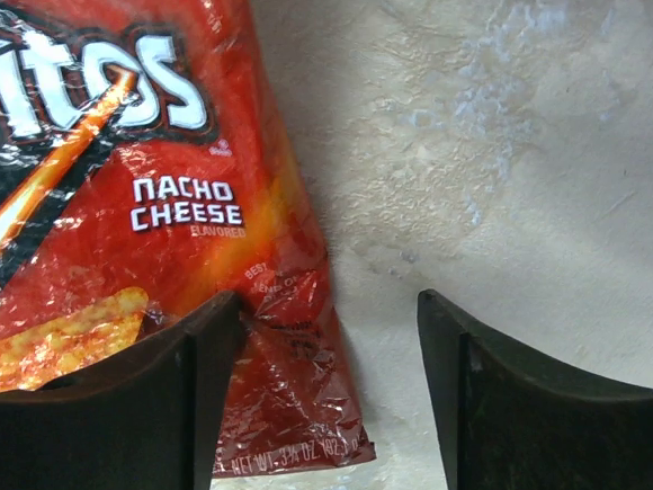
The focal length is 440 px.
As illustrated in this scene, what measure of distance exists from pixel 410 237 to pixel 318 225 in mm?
31

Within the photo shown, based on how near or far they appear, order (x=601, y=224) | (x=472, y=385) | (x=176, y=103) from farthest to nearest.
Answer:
(x=601, y=224), (x=176, y=103), (x=472, y=385)

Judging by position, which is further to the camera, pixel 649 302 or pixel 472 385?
pixel 649 302

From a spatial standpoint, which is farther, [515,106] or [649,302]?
[649,302]

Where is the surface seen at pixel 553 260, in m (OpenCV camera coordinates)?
(0.076, 0.005, 0.146)

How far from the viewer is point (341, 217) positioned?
0.14m

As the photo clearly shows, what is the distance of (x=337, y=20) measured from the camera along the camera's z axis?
0.402 ft

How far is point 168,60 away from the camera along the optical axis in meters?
0.11

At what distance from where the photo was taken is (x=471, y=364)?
94 mm

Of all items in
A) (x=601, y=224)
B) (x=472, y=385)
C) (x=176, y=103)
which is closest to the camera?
(x=472, y=385)

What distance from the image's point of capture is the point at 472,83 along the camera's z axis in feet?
0.42

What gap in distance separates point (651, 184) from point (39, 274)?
18.7cm

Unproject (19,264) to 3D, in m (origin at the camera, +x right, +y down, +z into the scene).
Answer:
(-0.088, 0.005, 0.126)

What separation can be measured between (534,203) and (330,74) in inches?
2.95

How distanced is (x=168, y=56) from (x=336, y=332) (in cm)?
9.7

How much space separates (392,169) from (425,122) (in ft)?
0.06

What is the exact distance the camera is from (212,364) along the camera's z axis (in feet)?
0.38

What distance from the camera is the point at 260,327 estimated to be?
0.14m

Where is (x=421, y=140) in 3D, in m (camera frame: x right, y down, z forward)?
(0.029, -0.032, 0.134)

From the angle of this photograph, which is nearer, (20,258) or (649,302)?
(20,258)

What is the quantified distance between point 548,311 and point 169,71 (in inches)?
5.59

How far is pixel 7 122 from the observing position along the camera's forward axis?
0.11 metres

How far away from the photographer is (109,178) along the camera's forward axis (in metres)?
0.12
